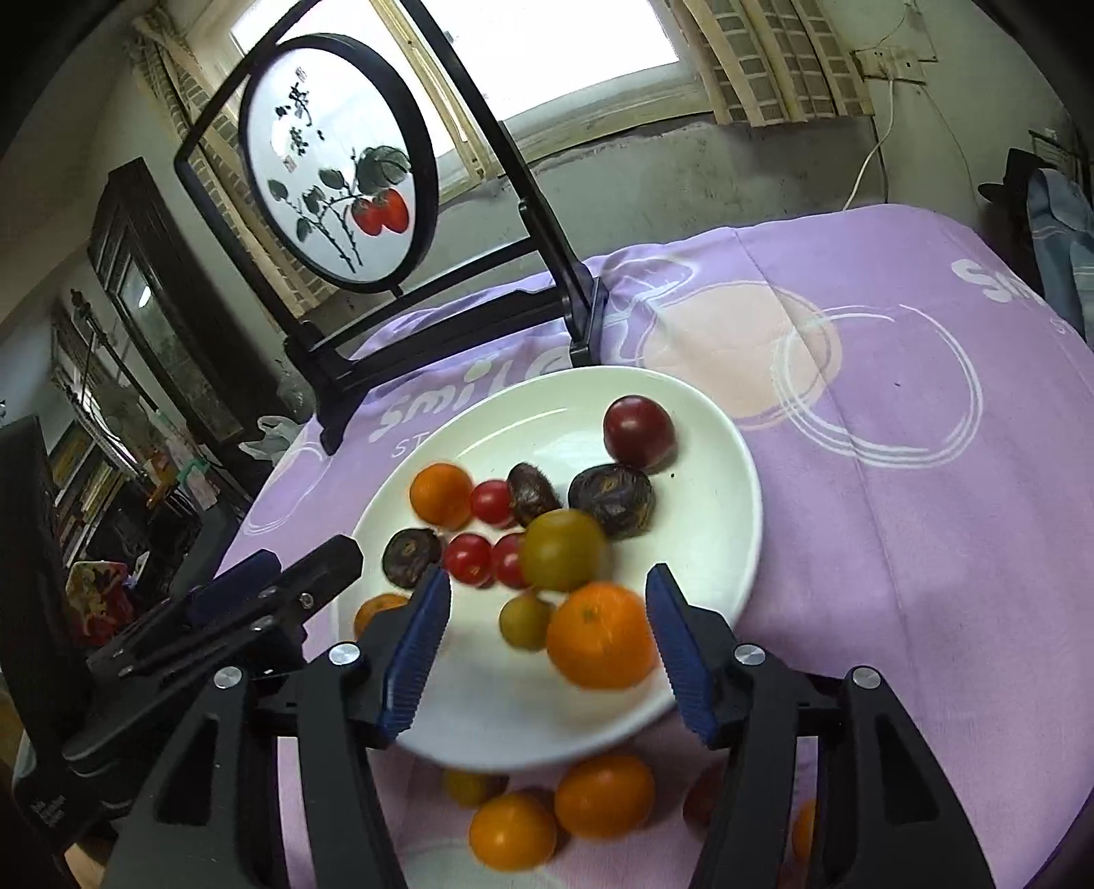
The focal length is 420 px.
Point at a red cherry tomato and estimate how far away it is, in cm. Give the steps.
Location: (465, 560)
Endpoints: (467, 533), (467, 585)
Size in the image = 585 - 533 = 52 px
Real size ≈ 2.8 cm
Depth = focal length · real size / size in the image = 420 · 2.8 / 52 = 22.6 cm
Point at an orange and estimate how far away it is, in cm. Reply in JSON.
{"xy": [598, 634], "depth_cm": 14.6}
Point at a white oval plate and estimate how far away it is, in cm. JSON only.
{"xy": [496, 708], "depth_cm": 17.6}
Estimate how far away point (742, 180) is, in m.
0.696
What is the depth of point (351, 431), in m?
0.487
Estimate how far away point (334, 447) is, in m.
0.479
